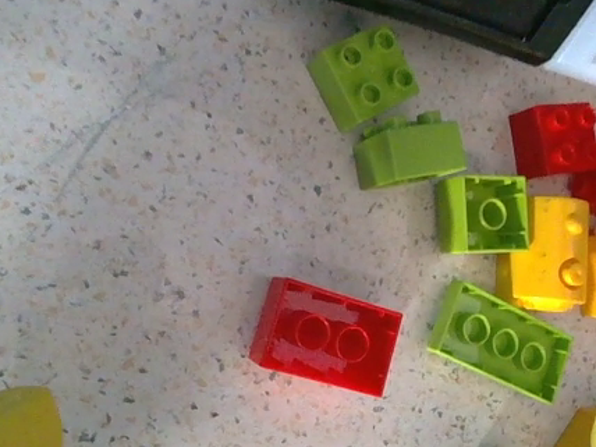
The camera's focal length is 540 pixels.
Q: Where along the depth axis is the surface at (198, 106), counting from the camera?
A: 20.8 cm
Q: Where along the depth axis is the red brick at (326, 336), counting from the camera?
A: 19.4 cm
Q: Where along the depth axis is the surface at (270, 55), counting from the camera?
A: 21.8 cm
Q: Where along the depth axis is the surface at (394, 436), counting from the camera?
A: 22.3 cm
Q: Where along the depth axis is the surface at (259, 153), counting from the camera?
A: 21.4 cm
Q: Where along the depth axis is the surface at (134, 249), counting from the camera?
A: 19.7 cm
Q: In the actual world, the surface at (134, 249) is how far from the red brick at (326, 336)?
A: 7.6 cm
